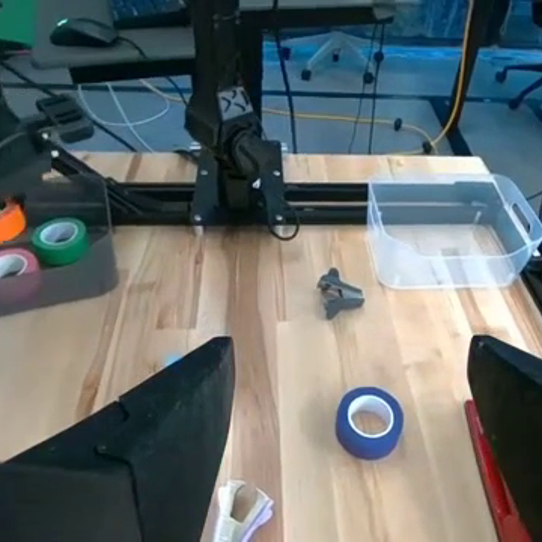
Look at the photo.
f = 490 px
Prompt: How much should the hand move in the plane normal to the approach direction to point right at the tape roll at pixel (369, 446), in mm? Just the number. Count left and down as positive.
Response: (-41, 240)

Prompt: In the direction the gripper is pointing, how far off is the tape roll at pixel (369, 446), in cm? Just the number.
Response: 25.4

